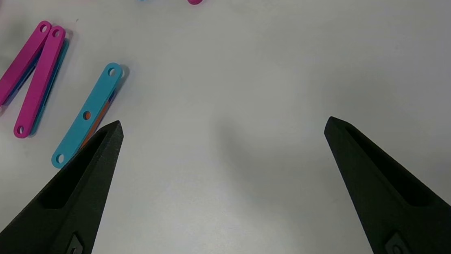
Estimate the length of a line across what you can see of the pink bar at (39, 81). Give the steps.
Real size ≈ 12.9 cm
Endpoints: (19, 138), (60, 26)
Apparent size = √((60 - 19)² + (138 - 26)²) = 119 px
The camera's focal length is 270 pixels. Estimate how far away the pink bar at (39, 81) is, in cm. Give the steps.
Depth = focal length × real size / apparent size = 270 × 12.9 / 119 = 29.3 cm
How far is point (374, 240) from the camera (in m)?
0.09
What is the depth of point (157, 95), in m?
0.26
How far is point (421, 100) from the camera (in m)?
0.20
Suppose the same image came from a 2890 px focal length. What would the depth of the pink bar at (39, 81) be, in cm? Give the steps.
Depth = focal length × real size / apparent size = 2890 × 12.9 / 119 = 313.3 cm
